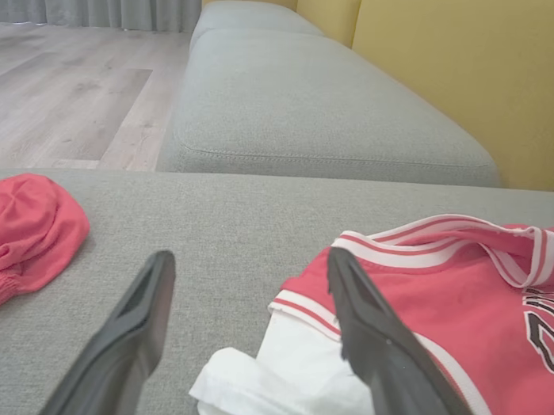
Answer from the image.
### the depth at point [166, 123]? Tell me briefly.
From the viewpoint of this photo, point [166, 123] is 1.56 metres away.

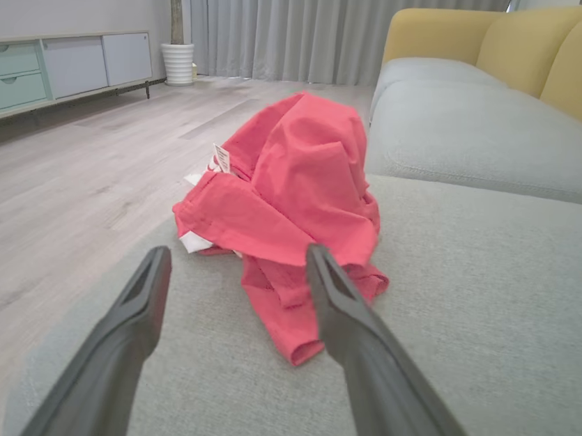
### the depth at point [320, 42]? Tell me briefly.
From the viewpoint of this photo, point [320, 42] is 3.59 metres away.

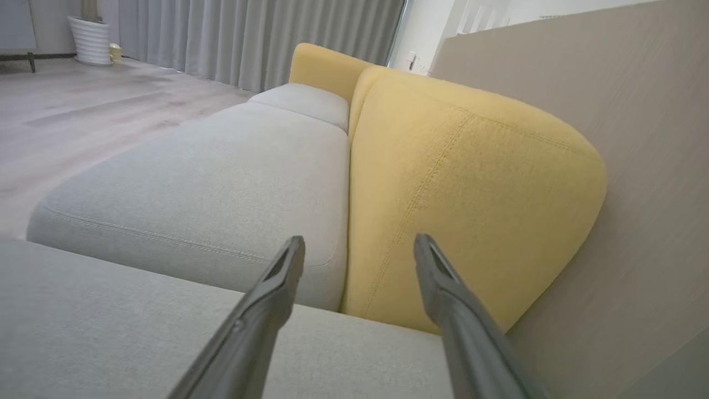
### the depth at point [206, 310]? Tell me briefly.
From the viewpoint of this photo, point [206, 310] is 0.32 metres away.

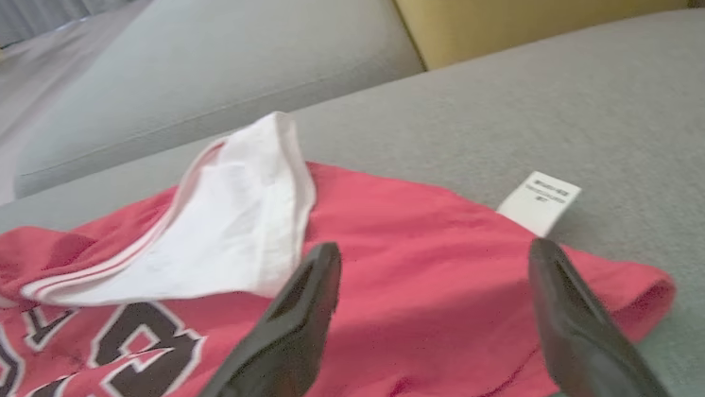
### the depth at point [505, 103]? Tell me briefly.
From the viewpoint of this photo, point [505, 103] is 0.32 metres away.

